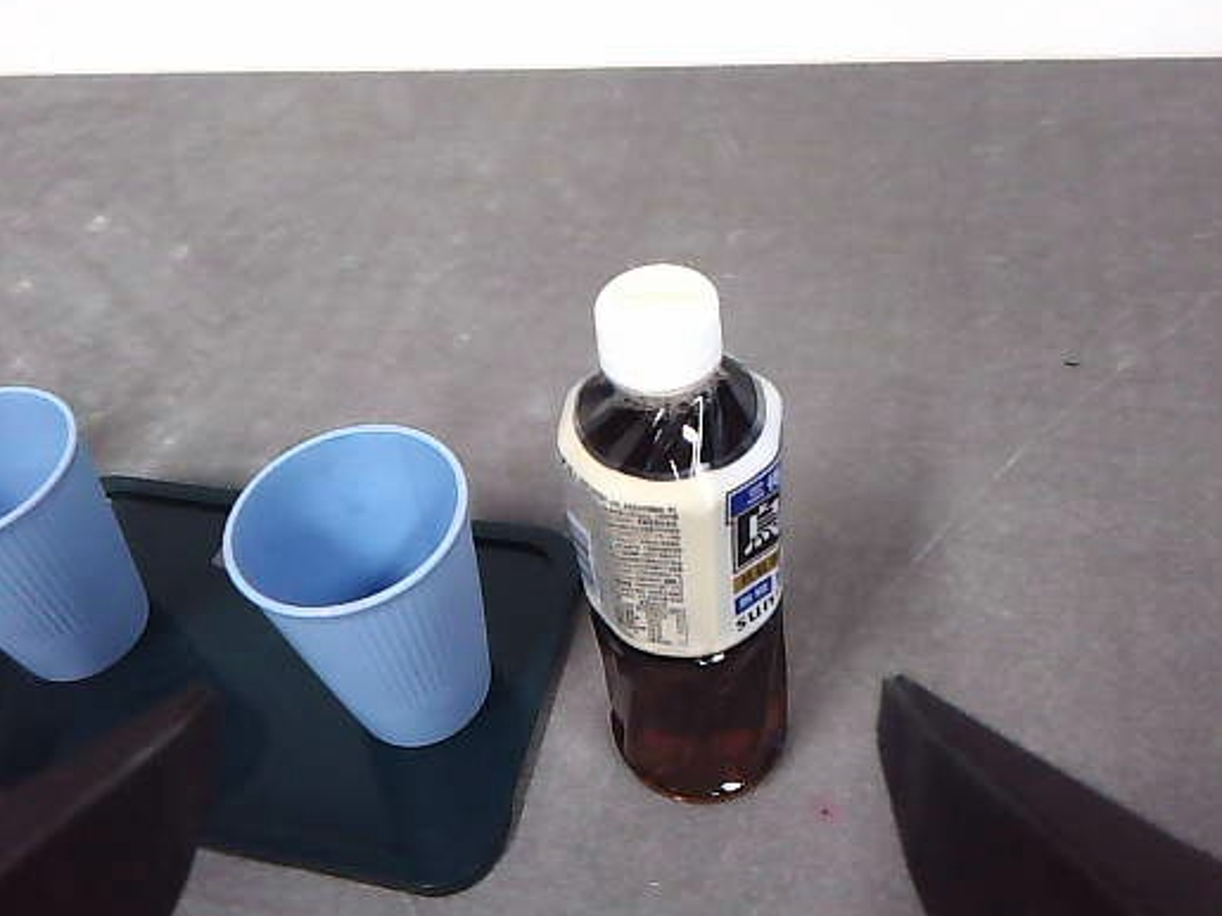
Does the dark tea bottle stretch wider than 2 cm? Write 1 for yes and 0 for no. 1
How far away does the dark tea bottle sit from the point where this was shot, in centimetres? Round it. 29 cm
